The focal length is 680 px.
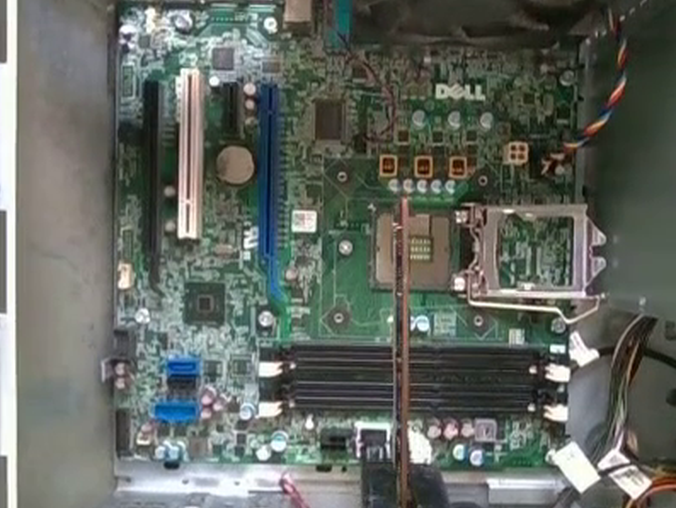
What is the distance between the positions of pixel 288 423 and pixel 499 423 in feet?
0.374

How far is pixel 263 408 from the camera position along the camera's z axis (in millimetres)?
345

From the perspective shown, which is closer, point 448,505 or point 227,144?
point 448,505

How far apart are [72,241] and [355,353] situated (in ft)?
0.493

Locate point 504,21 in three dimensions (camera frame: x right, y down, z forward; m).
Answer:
(0.068, -0.095, 0.275)

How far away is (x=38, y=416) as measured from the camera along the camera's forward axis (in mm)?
282

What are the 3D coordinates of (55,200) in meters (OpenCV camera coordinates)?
(-0.124, -0.023, 0.298)

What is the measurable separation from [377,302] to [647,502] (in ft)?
0.591

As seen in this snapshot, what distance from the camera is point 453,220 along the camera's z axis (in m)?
0.356

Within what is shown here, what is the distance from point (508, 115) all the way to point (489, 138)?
0.016 m

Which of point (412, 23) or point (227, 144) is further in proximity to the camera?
point (227, 144)

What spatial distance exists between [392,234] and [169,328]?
0.129 m

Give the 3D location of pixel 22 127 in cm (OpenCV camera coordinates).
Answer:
(-12.4, -5.0, 26.8)

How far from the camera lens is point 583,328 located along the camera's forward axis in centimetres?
36.8

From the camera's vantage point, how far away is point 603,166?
1.111 feet

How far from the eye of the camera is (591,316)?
36.8 cm

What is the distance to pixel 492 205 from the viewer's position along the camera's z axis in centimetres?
35.7

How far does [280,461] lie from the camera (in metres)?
0.362

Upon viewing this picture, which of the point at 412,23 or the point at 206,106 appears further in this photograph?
the point at 206,106

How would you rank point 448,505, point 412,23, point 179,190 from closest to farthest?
1. point 448,505
2. point 412,23
3. point 179,190

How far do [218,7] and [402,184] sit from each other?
13.4cm

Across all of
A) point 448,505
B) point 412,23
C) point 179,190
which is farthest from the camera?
point 179,190

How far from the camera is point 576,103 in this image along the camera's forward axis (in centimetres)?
35.6
